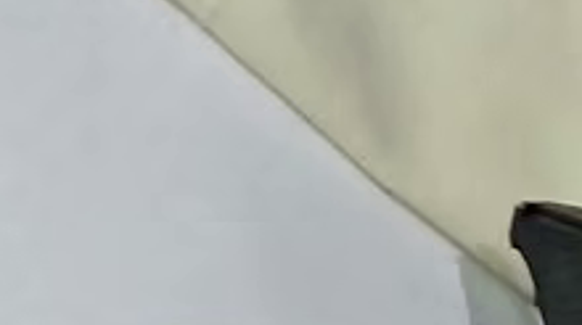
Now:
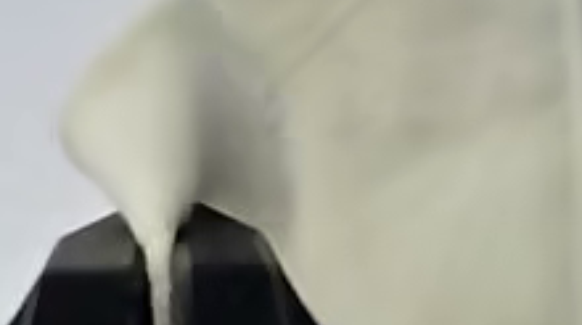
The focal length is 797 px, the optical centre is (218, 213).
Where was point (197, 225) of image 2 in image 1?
on the gripper
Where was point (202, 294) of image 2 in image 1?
on the gripper
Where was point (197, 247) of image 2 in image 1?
on the gripper
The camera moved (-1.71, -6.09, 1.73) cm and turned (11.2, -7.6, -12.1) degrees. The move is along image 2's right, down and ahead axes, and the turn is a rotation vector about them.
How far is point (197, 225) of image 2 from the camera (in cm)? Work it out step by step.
Same point in image 1: it moves with the camera, so can't triangulate
Depth ≈ 8.3 cm
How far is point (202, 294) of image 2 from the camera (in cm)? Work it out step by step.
Same point in image 1: it moves with the camera, so can't triangulate
Depth ≈ 7.1 cm
